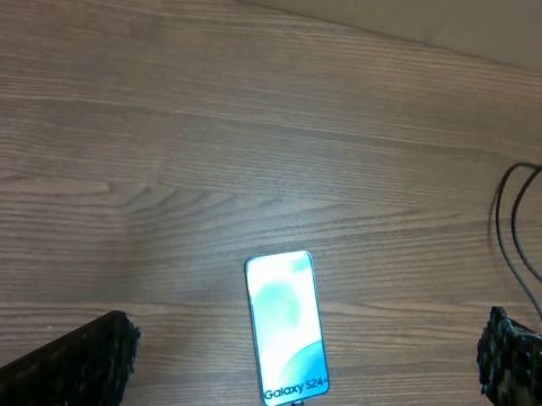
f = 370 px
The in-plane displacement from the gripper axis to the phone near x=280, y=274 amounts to 3.6 cm left and 18.1 cm down.
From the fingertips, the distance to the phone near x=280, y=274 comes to 32.3 cm.
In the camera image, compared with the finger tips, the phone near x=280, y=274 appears higher.
